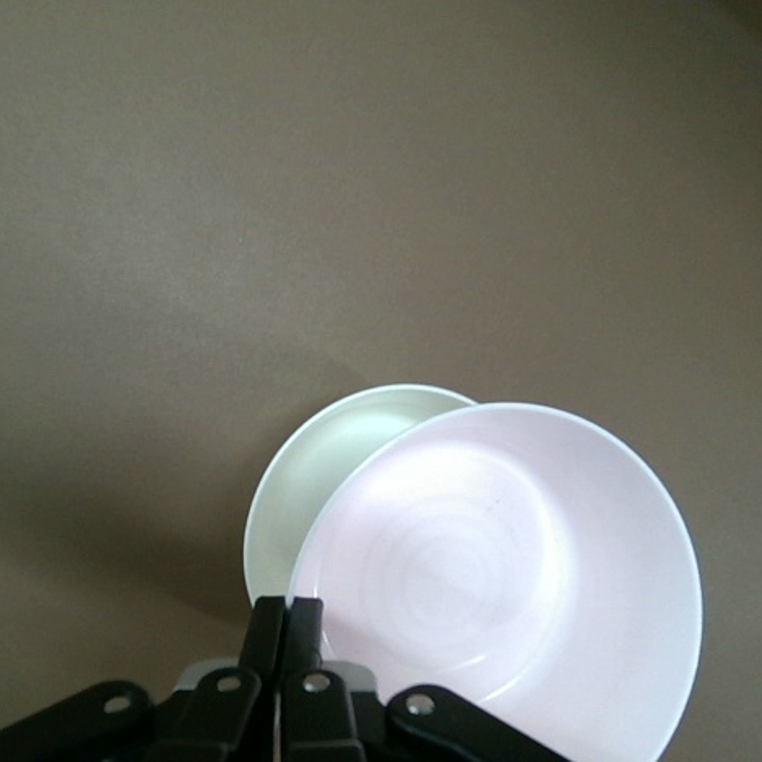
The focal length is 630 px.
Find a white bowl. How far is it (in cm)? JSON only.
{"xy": [319, 475], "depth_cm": 25.8}
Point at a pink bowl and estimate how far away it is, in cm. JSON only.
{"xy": [504, 587], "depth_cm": 20.1}
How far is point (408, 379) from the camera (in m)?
0.27
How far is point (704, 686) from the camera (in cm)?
31.3
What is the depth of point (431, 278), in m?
0.28
